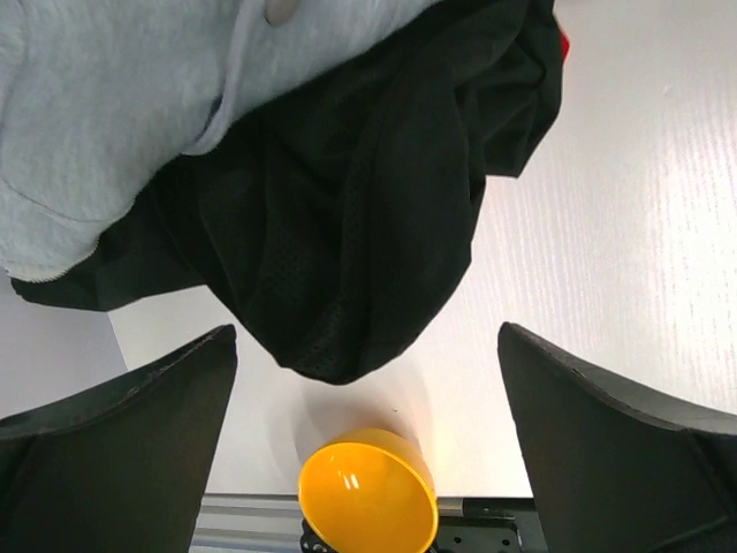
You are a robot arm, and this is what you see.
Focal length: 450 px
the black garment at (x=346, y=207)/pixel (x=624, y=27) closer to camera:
The black garment at (x=346, y=207).
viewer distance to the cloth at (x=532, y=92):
22.2 cm.
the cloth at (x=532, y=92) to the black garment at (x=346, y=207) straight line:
13.2 cm.
